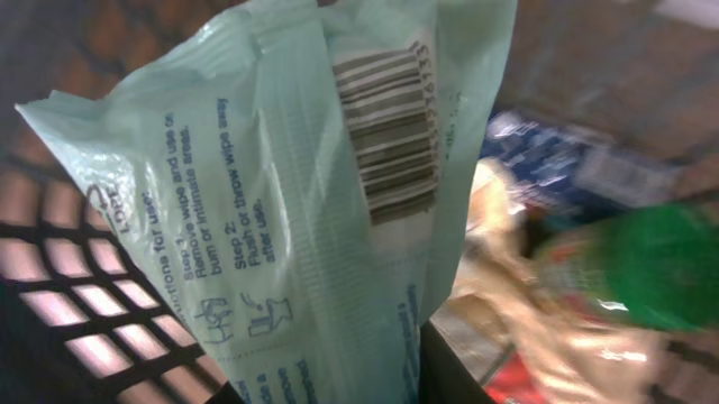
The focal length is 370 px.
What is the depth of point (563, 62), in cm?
22.6
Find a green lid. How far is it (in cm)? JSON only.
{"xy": [660, 250], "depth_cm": 19.0}
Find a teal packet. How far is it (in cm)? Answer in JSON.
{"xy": [271, 168], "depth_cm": 6.6}
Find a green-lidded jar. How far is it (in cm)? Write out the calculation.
Position in the image: (627, 269)
Opposite edges: (627, 213), (627, 324)
Size in the image = 324 − 213 = 111 px
Actual size ≈ 6.2 cm
Distance from the camera = focal length × actual size / size in the image = 370 × 6.2 / 111 = 20.7 cm
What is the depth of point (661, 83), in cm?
20.0
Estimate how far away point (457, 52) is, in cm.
6.9
